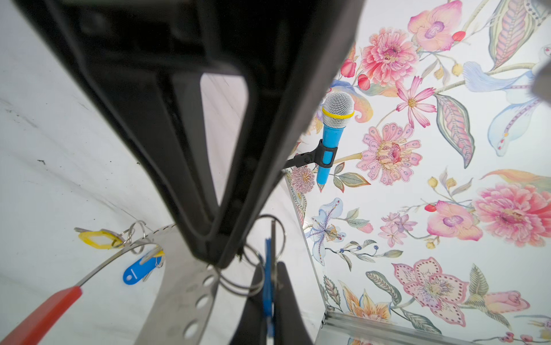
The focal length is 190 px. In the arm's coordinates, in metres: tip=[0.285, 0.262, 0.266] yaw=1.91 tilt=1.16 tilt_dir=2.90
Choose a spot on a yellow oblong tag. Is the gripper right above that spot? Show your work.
Yellow oblong tag: at (97, 239)
Where the gripper would land: (103, 261)
Offset right in the picture: about -0.013 m
Offset up in the picture: about 0.023 m
Picture right, in the arm's axes = (cos(yaw), sin(yaw)) = (cos(1.91), sin(1.91)) = (-0.333, 0.943)
Picture up, in the arm's axes = (-sin(yaw), cos(yaw)) = (-0.943, -0.333)
Move = offset right * picture right + offset up * picture up = -0.013 * (-0.333, 0.943) + 0.023 * (-0.943, -0.333) = (-0.017, -0.020) m
Goal = tip + move = (0.285, 0.262) + (-0.017, -0.020) = (0.268, 0.242) m
Distance to move = sqrt((-0.017)^2 + (-0.020)^2) = 0.026 m
Lined up (within 0.02 m)? 0.026 >= 0.02, so no
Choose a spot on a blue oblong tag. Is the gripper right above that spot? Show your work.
Blue oblong tag: at (138, 270)
Where the gripper would land: (103, 261)
Offset right in the picture: about 0.041 m
Offset up in the picture: about -0.012 m
Picture right, in the arm's axes = (cos(yaw), sin(yaw)) = (cos(1.91), sin(1.91)) = (-0.333, 0.943)
Picture up, in the arm's axes = (-sin(yaw), cos(yaw)) = (-0.943, -0.333)
Move = offset right * picture right + offset up * picture up = 0.041 * (-0.333, 0.943) + (-0.012) * (-0.943, -0.333) = (-0.002, 0.043) m
Goal = tip + move = (0.285, 0.262) + (-0.002, 0.043) = (0.283, 0.305) m
Distance to move = sqrt((-0.002)^2 + 0.043^2) = 0.043 m
Lined up (within 0.02 m)? 0.043 >= 0.02, so no
